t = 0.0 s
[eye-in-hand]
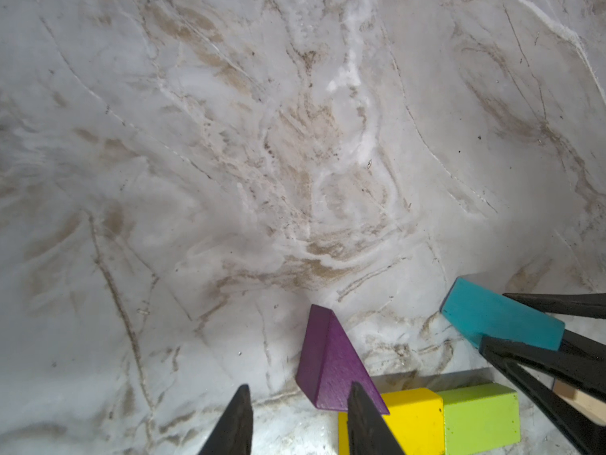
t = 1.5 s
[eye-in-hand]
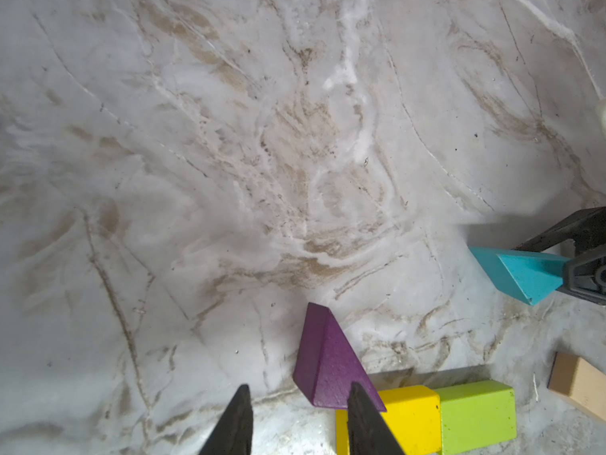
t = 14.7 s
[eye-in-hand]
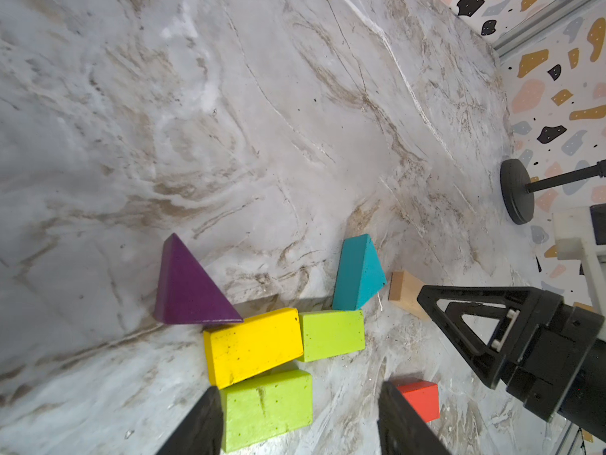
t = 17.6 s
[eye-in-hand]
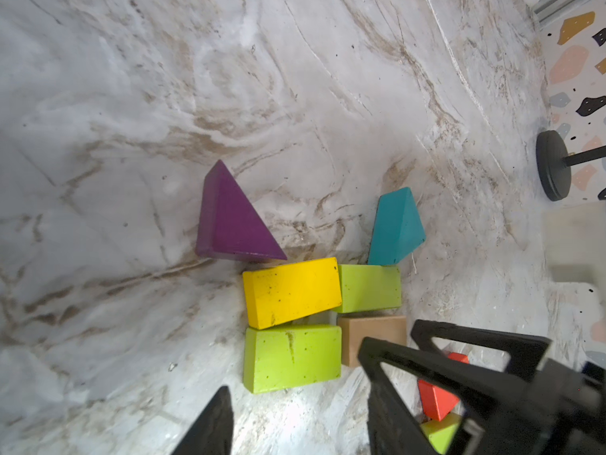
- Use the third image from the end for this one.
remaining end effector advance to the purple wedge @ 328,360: 0.026 m
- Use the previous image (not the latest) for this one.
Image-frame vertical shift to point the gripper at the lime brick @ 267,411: Down
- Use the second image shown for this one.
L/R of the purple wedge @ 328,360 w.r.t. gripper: Right
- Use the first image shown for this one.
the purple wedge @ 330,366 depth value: 0.123 m
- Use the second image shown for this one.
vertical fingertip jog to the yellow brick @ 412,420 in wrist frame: Down: 0.062 m
